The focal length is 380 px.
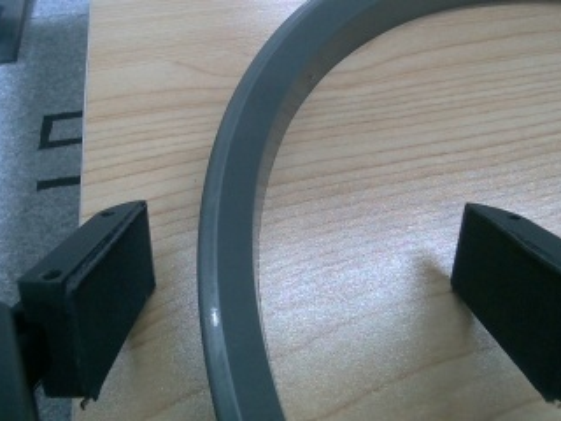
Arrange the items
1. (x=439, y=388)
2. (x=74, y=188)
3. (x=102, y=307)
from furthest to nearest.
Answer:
(x=74, y=188)
(x=439, y=388)
(x=102, y=307)

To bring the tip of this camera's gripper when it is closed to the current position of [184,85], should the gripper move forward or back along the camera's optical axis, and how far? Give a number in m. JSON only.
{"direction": "forward", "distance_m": 0.022}

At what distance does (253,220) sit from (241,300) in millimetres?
21

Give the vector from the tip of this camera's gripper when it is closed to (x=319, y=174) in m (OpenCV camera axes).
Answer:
(0.006, -0.019, 0.006)

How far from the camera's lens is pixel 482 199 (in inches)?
4.64

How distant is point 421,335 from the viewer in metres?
0.099

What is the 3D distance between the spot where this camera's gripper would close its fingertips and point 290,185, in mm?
16

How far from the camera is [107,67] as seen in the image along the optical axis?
0.139m

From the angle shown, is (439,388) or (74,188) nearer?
(439,388)

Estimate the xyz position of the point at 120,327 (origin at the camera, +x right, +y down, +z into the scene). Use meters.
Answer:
(-0.033, 0.024, 0.076)

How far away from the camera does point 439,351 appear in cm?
9.7

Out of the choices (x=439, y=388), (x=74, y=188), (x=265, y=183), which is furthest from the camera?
(x=74, y=188)

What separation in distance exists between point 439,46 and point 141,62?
0.374ft

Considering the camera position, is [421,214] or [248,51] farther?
[248,51]

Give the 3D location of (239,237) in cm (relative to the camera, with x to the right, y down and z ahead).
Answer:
(-1.0, 0.7, 9.3)

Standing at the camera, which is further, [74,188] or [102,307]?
[74,188]

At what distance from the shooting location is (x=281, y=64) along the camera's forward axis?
11.6 cm

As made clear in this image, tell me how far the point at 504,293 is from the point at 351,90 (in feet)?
0.283

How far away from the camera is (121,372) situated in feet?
0.302

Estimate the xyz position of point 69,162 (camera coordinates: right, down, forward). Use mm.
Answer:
(-479, -109, 846)

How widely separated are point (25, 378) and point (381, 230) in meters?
0.091

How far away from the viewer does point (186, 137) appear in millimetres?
125

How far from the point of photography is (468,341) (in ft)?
0.323

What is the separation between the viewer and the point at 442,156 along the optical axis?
0.125 meters

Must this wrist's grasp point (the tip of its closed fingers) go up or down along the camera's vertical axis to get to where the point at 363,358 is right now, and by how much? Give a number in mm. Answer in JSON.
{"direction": "down", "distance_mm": 30}

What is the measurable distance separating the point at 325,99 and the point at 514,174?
6.6cm

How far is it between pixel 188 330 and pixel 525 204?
10.6cm
